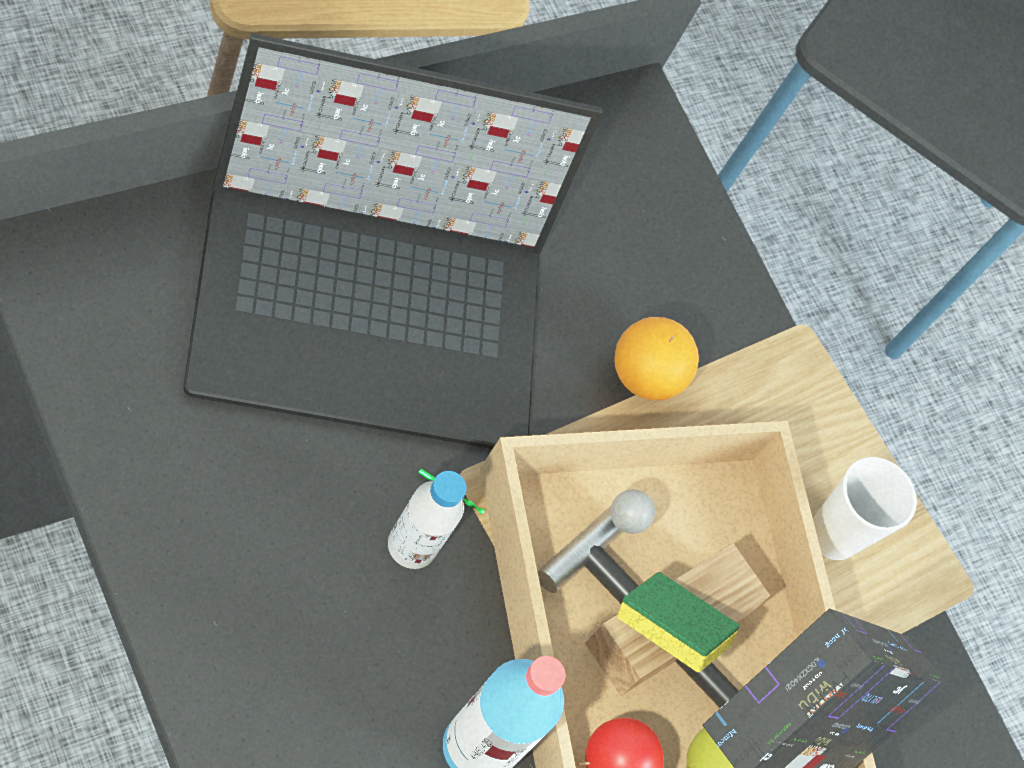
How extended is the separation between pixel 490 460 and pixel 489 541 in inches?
3.07

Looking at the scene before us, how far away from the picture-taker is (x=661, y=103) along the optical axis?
2.247 metres

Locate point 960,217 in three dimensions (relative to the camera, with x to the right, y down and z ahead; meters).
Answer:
(0.758, -0.281, 3.454)

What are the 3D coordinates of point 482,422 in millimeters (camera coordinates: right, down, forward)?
(-29, 38, 1998)

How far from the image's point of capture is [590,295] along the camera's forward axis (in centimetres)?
211.2

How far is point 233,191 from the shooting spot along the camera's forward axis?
2029mm

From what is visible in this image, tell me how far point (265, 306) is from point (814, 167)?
1.635m

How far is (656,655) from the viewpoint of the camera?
1.889 meters

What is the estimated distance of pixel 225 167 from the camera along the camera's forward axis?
2003 mm

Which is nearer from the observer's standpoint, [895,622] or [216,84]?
[895,622]

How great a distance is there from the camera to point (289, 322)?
1.987 meters

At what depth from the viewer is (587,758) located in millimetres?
1849

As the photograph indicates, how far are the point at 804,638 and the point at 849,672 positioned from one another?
49 millimetres

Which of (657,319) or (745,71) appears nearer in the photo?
(657,319)

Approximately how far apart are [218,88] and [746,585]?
1.205m

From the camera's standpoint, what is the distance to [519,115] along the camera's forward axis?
1.949 metres

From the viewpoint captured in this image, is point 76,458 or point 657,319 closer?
point 76,458

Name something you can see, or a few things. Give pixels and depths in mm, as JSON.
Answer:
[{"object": "bottle", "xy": [428, 521], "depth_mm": 1834}, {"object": "laptop", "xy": [380, 244], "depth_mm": 2053}]
